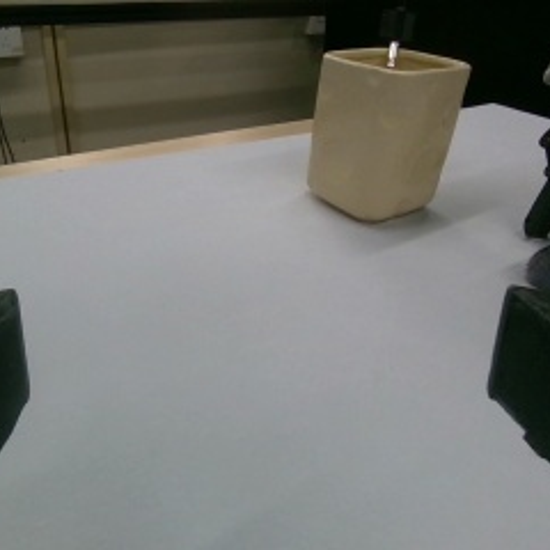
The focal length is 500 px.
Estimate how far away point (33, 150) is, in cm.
146.7
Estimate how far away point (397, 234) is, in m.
0.353
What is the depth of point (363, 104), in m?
0.327
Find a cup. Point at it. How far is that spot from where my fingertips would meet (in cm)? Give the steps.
Where the fingertips would meet: pixel (254, 304), depth ≈ 11.2 cm
Cup: pixel (386, 129), depth ≈ 32.2 cm
Forward = object depth − fingertip depth = 32.2 − 11.2 = 21.0 cm
Right of the fingertips ≈ 10.6 cm
Down from the fingertips ≈ -10.1 cm
Straight-line distance = √(forward² + right² + down²) = √(21.0² + 10.6² + (-10.1)²) = 25.6 cm
